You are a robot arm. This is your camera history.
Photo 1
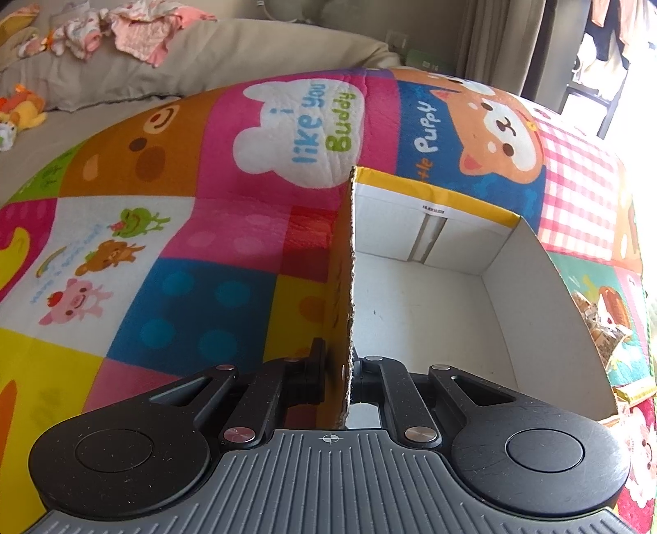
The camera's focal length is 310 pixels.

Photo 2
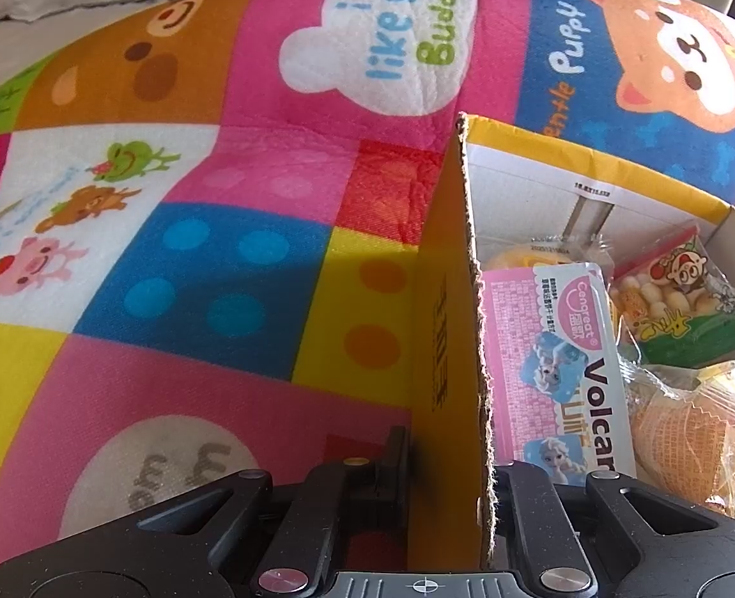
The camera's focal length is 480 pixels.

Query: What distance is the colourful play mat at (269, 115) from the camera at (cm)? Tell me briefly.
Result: Approximately 30.4 centimeters.
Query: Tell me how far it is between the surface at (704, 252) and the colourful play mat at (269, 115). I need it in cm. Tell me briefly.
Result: Just about 27.7 centimeters.
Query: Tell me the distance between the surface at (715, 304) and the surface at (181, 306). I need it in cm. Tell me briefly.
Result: Around 23.8 centimeters, point to point.
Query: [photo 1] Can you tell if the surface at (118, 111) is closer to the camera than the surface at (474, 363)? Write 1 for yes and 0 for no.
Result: 0
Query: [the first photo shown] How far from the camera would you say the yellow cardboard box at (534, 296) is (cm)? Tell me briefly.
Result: Maybe 18.4 centimeters.
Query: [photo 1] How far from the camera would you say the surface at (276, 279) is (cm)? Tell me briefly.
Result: It's roughly 22.5 centimeters from the lens.
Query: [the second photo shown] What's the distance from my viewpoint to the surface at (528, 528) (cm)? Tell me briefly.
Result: About 6.7 centimeters from the camera.
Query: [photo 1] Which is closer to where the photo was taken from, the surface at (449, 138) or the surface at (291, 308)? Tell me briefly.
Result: The surface at (291, 308) sits closer.
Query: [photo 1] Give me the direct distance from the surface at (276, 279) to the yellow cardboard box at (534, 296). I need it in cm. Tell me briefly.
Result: It comes to 19.0 centimeters.
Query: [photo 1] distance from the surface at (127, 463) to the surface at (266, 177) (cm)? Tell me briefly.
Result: Estimated: 27.8 centimeters.
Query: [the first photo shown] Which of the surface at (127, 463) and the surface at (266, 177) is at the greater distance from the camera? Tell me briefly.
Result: The surface at (266, 177) is farther.
